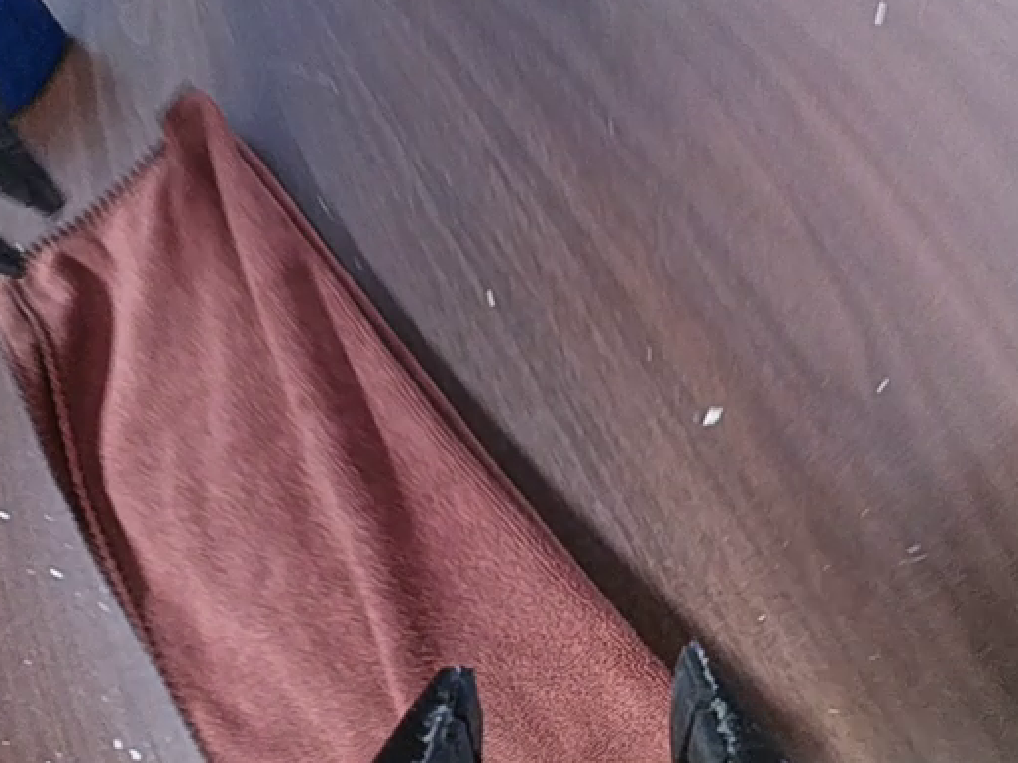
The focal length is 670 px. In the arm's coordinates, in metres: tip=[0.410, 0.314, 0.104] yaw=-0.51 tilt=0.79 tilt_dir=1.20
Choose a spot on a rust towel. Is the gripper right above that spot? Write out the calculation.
Rust towel: at (307, 540)
Where the gripper would land: (621, 648)
Error right in the image: about -0.094 m
Error up in the image: about 0.030 m
Image right, in the arm's axes = (cos(yaw), sin(yaw)) = (cos(-0.51), sin(-0.51)) = (0.873, -0.488)
Image up, in the arm's axes = (-sin(yaw), cos(yaw)) = (0.488, 0.873)
Move = error right * image right + error up * image up = -0.094 * (0.873, -0.488) + 0.030 * (0.488, 0.873) = (-0.067, 0.072) m
New position = tip + move = (0.410, 0.314) + (-0.067, 0.072) = (0.343, 0.386) m
Length of the move = sqrt((-0.067)^2 + 0.072^2) = 0.098 m
Lined up (within 0.02 m)? 0.098 >= 0.02, so no
